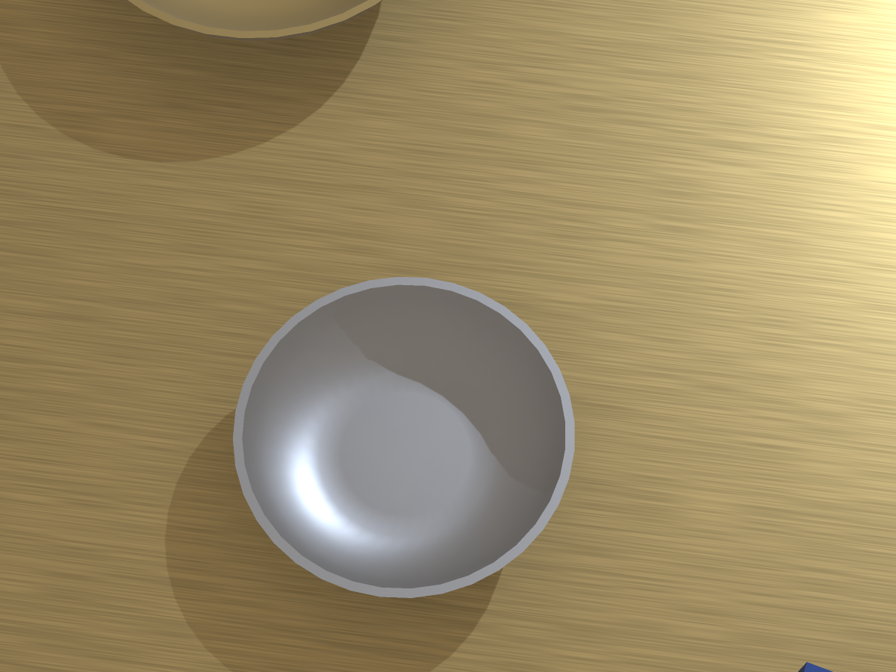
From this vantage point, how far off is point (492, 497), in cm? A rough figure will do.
53 cm
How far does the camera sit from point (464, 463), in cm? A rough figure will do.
54 cm
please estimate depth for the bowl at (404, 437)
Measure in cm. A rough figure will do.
54 cm
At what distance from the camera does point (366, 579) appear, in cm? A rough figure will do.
51 cm
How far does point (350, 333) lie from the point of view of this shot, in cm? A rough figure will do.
55 cm
